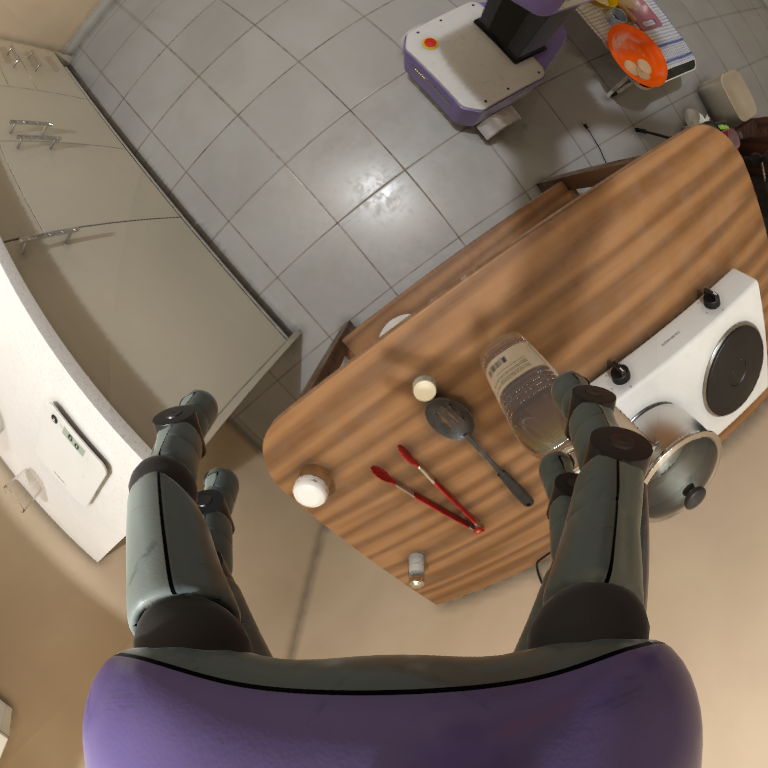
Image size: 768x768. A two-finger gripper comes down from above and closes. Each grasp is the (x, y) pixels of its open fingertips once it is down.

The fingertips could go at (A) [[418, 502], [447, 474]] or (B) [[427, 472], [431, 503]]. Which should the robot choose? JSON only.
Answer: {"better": "A", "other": "finger_hits_object"}

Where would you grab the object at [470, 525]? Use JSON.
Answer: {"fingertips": [[426, 508], [460, 486]]}

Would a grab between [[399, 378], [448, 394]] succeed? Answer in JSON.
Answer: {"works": false, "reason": "blocked"}

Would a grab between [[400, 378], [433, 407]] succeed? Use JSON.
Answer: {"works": false, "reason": "blocked"}

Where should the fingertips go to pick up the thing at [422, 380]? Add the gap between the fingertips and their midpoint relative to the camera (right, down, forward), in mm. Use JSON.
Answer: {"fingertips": [[406, 387], [442, 384]], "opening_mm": 56, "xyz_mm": [63, 3, 535]}

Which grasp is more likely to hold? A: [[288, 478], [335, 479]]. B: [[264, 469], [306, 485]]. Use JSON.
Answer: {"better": "A", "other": "finger_hits_object"}

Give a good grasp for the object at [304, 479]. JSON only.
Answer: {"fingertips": [[291, 477], [334, 492]]}

